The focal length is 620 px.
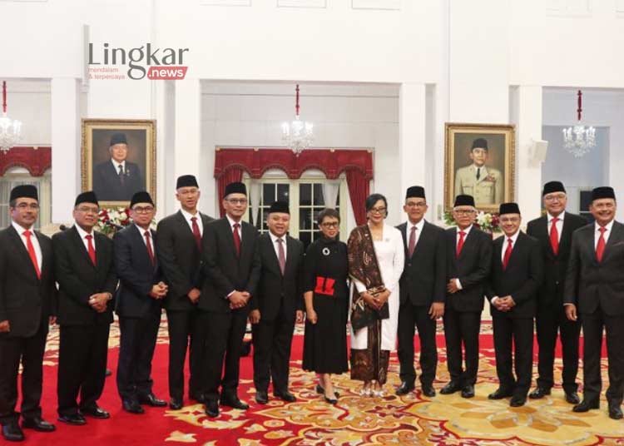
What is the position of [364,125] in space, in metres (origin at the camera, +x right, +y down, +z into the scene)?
(1.12, -2.11, 13.27)

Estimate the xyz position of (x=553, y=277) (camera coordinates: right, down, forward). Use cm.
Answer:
(203, 46, 516)

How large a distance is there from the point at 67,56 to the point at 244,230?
6.09 meters

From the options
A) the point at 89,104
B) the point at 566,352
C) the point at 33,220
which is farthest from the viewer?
the point at 89,104

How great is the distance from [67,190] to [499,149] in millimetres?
6724

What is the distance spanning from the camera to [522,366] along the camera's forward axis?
5039 millimetres

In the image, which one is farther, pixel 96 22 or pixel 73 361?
pixel 96 22

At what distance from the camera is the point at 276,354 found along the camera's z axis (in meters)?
5.18

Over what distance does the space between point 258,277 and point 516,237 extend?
2.18 m

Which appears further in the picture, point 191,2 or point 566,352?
point 191,2

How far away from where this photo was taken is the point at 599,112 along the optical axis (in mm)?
13422

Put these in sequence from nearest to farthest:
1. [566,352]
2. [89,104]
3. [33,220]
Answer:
[33,220] < [566,352] < [89,104]

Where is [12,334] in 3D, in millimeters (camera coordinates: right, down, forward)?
(-1981, 734, 4066)

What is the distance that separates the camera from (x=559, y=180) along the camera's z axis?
14.2 metres

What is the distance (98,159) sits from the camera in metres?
9.26

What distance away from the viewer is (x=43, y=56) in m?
9.38

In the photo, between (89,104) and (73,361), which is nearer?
(73,361)

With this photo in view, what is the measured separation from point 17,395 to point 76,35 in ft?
22.1

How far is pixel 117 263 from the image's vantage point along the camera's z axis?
15.6 feet

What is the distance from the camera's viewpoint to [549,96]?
13.2m

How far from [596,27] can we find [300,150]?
5.68 m

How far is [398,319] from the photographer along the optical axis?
17.5ft

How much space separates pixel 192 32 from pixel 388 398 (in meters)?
6.64
